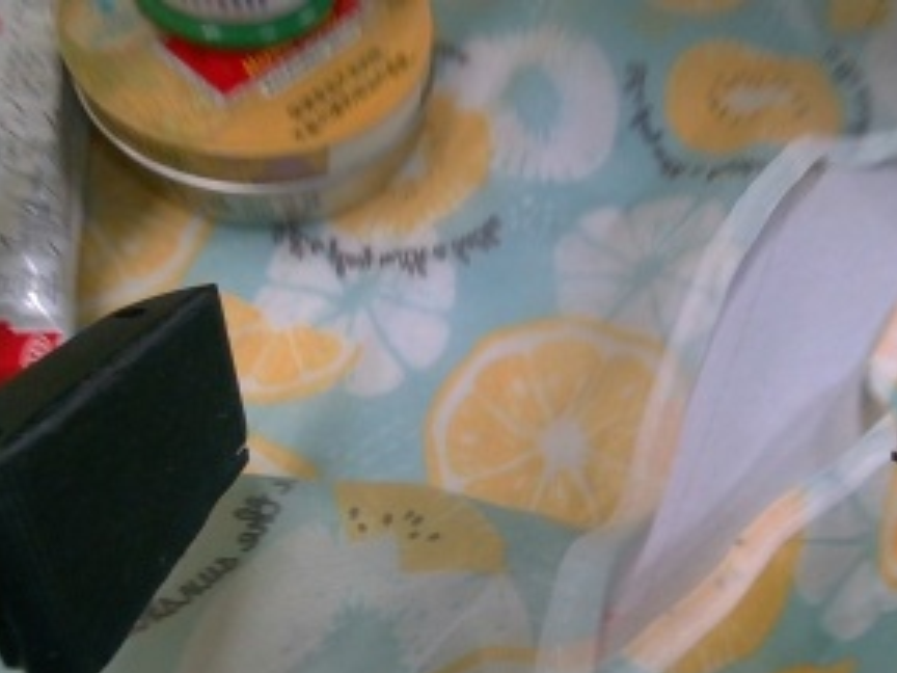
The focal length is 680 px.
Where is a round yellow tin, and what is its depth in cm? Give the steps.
Position in the image: (253, 95)
Edge pixels: (85, 107), (422, 107)
Span in pixels = 422 - 85 = 337 px
Actual span ≈ 6.1 cm
Depth = focal length * actual span / span in pixels = 680 * 6.1 / 337 = 12.3 cm
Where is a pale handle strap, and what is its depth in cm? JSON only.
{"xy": [699, 331], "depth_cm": 14.3}
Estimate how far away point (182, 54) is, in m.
0.125
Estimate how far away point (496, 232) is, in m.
0.148
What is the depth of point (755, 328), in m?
0.151
